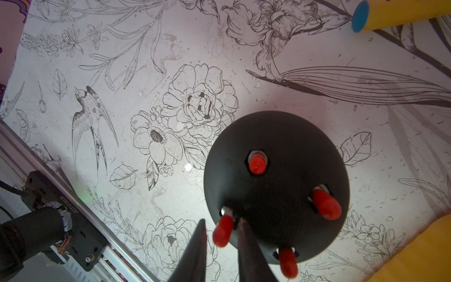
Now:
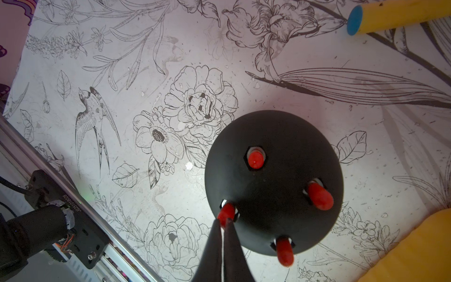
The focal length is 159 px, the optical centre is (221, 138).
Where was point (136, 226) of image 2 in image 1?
[135, 229]
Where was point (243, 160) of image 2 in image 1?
[244, 164]
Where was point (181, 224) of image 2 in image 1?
[180, 226]
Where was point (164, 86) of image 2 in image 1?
[162, 85]
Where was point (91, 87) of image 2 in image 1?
[87, 87]
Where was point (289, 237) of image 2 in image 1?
[293, 246]
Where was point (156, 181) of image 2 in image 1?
[154, 183]
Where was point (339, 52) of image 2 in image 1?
[344, 50]
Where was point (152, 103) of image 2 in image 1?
[149, 103]
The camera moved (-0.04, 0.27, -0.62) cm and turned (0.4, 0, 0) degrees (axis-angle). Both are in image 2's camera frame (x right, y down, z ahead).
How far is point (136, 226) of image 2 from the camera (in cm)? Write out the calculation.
Same point in image 1: (135, 229)
Lens distortion: small, but non-square pixels can throw off triangulation
Depth ≈ 27.1 cm
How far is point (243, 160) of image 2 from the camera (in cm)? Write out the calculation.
Same point in image 1: (244, 164)
Lens distortion: small
Without the rotation = (244, 164) rotated by (-0.4, 0, 0) degrees = (244, 165)
Disparity in y = 165 - 160 = 5 px, too small to triangulate
Depth ≈ 10.6 cm
